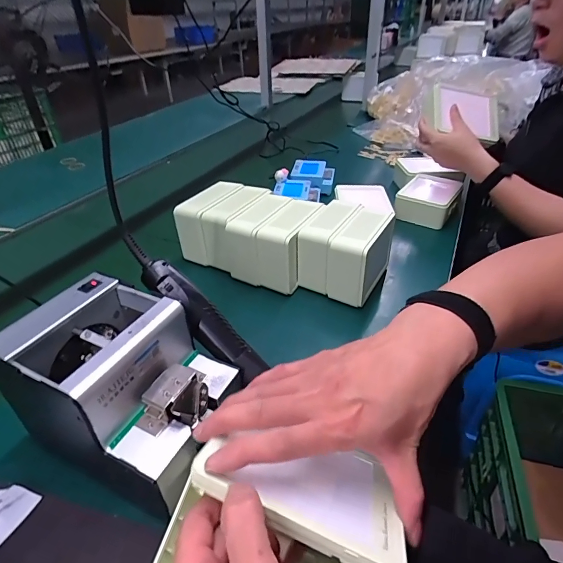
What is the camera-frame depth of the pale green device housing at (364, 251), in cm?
60.0
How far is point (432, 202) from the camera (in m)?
0.790
